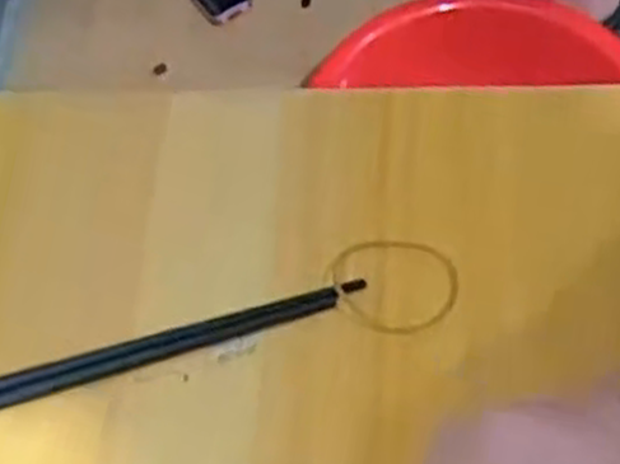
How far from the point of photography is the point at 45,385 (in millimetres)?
385

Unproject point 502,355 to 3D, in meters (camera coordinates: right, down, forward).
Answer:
(0.073, 0.047, 0.368)

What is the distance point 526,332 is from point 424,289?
0.147 feet

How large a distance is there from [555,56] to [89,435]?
764mm

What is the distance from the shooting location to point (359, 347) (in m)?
0.381

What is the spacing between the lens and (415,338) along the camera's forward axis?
380 mm

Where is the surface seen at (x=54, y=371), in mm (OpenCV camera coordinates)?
(-95, 54, 387)

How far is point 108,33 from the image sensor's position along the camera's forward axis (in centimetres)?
123.0

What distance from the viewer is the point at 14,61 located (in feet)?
3.963

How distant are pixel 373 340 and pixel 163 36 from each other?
893mm

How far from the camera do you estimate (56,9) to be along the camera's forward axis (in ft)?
4.165

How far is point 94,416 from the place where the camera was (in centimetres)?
37.7

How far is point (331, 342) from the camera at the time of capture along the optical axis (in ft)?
1.259

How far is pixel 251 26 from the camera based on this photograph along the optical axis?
3.942 feet

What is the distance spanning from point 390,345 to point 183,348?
0.080 meters

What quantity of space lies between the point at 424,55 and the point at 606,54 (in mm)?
194

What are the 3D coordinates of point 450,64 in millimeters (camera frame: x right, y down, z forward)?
(142, -167, 1000)
